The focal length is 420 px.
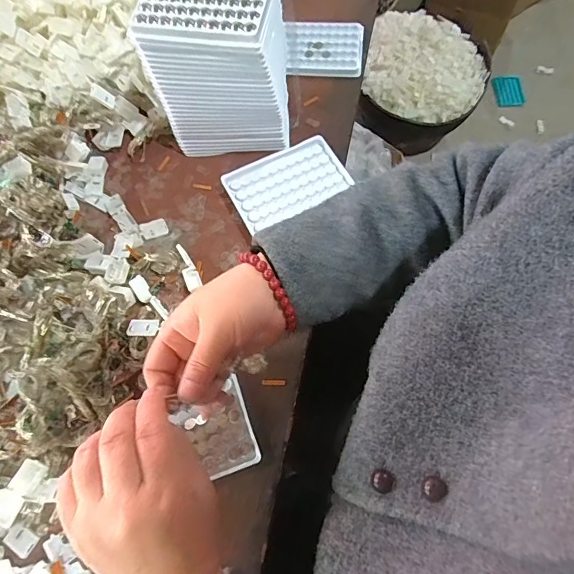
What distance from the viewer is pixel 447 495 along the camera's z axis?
23.6cm

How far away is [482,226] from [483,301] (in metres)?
0.04

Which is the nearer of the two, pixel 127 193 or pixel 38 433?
pixel 38 433

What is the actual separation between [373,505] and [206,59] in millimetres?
416

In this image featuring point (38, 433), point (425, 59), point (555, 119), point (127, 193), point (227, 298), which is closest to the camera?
point (227, 298)

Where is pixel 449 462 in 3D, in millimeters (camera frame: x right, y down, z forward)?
(98, 106, 243)

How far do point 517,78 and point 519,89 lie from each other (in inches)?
2.17

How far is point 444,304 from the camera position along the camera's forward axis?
0.26 meters

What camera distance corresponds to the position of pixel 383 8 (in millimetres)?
1042

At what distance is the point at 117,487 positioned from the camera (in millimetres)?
220

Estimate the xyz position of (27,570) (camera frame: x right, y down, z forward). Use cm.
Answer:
(-21.8, 23.9, 35.1)

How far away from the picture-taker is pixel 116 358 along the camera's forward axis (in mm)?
414

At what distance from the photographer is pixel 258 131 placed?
49.3 centimetres

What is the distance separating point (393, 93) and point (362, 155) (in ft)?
0.99

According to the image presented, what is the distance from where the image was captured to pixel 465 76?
4.189 feet

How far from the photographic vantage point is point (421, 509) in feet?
0.78

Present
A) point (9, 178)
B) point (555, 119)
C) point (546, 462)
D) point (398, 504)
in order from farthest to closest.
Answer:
point (555, 119) → point (9, 178) → point (398, 504) → point (546, 462)

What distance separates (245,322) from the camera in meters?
0.29

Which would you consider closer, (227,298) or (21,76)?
(227,298)

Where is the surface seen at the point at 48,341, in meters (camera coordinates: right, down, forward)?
(-0.222, 0.051, 0.399)

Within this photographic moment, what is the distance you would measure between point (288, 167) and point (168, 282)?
0.19 meters

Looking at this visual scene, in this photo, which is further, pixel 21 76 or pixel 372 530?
pixel 21 76

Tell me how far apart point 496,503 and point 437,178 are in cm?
24.1
